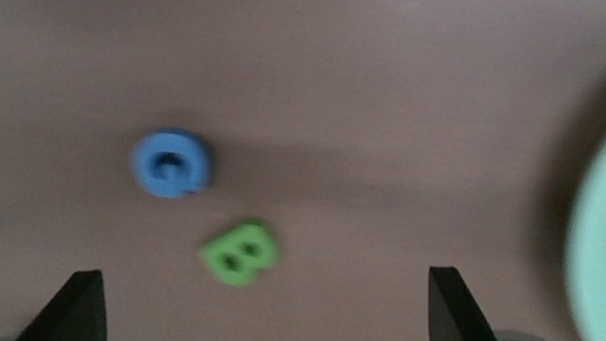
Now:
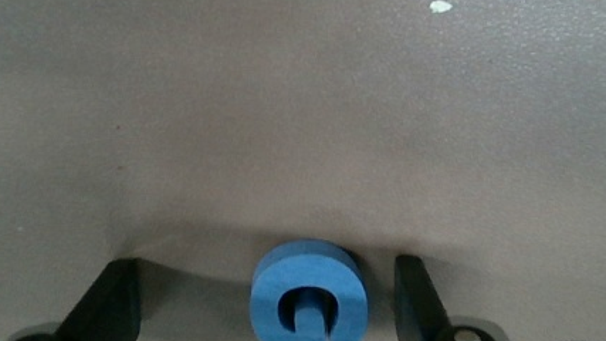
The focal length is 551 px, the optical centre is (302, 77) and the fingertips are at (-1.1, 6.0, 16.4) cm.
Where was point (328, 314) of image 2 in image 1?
[183, 170]
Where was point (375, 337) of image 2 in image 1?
[217, 185]
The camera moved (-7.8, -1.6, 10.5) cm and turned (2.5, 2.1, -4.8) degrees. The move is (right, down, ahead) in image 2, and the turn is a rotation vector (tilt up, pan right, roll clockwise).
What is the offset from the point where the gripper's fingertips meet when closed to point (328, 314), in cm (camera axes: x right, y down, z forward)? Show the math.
In image 1: (183, 170)
Lens distortion: small
Without the rotation = (183, 170) rotated by (-2.5, -2.1, 4.8) degrees = (152, 184)
Parallax in x = 152 - 328 = -176 px
Pixels from centre = 152 - 302 = -150 px
Depth = (focal length × move right - pixels from centre × move ahead) / parallax = (551 × (-7.8) - (-150) × 10.5) / (-176) = (-4297.8 - (-1575)) / (-176) = -2722.8 / (-176) = 15.5 cm
Right of the camera = (x - centre x) × depth / focal length = (328 - 302) × 15.5 / 551 = 0.7 cm
Down from the camera = (y - centre y) × depth / focal length = (314 - 77) × 15.5 / 551 = 6.7 cm
From the fingertips = (right, down, depth) - fingertips = (0.7, 6.7, 15.5) - (-1.1, 6.0, 16.4) = (1.8, 0.7, -0.9) cm
If I closed now, would that point be between the fingertips? yes
